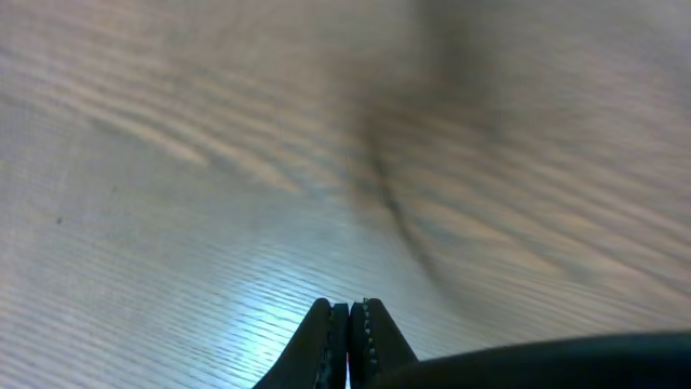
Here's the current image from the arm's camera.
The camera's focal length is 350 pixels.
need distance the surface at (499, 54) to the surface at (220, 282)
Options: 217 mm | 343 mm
217 mm
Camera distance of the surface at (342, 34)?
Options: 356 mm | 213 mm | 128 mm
213 mm
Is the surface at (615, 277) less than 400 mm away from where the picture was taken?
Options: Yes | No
Yes
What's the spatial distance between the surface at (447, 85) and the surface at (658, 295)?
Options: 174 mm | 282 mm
174 mm
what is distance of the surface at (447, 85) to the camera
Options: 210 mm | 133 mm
210 mm
